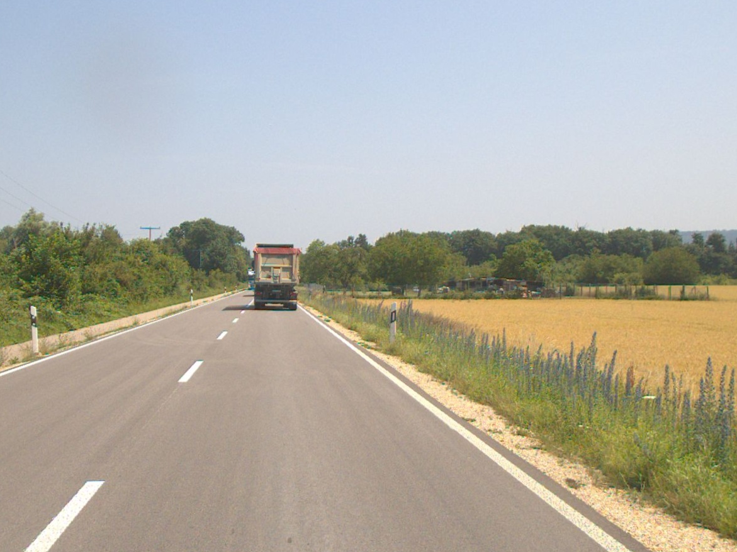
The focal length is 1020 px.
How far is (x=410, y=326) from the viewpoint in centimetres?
2893

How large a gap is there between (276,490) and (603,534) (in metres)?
2.39

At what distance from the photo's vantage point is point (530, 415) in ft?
40.3

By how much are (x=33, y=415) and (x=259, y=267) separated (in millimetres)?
44245

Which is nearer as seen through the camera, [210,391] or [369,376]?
[210,391]

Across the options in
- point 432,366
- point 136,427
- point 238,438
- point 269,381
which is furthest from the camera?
point 432,366

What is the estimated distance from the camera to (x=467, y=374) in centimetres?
1637

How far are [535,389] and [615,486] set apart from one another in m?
5.58

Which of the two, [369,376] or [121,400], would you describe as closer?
[121,400]

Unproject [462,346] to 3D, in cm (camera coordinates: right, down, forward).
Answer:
(188, 133, 2051)

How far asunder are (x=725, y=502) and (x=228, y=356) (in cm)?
1471

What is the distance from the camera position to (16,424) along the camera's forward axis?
11.1 meters

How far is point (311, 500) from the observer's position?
7268mm

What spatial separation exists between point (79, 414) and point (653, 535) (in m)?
7.41

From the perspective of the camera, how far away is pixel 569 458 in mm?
9635

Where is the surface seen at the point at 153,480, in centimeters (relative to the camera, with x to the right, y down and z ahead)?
(-167, 151, 776)

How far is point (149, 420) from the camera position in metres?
11.2

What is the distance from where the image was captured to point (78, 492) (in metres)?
7.40

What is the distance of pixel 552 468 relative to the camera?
8.91m

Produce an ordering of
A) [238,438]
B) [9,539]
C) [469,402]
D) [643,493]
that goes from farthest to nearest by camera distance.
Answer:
1. [469,402]
2. [238,438]
3. [643,493]
4. [9,539]

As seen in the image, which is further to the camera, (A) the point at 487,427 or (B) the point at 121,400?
(B) the point at 121,400

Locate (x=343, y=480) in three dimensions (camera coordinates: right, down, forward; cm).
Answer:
(-20, 154, 804)

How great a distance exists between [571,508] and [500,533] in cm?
94
